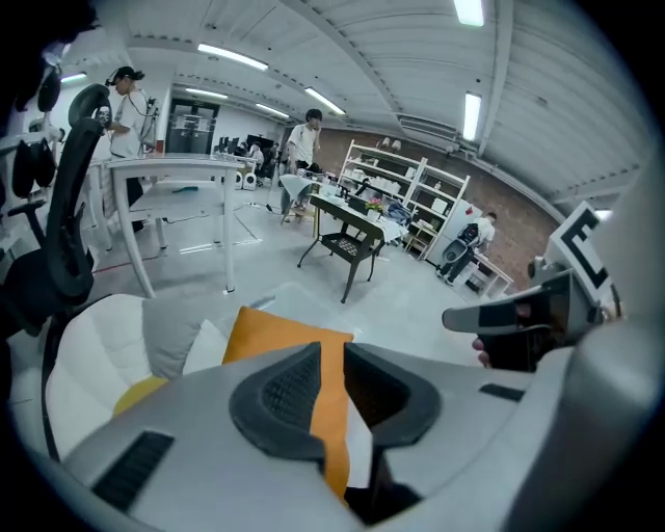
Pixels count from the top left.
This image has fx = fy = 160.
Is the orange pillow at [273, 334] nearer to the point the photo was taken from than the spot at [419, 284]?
yes
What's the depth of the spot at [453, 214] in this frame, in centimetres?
268.7 cm
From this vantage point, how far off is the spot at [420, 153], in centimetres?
314.3 cm
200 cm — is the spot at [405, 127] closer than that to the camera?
no
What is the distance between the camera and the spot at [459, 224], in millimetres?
2652 mm
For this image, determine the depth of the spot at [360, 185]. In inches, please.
151.1 in
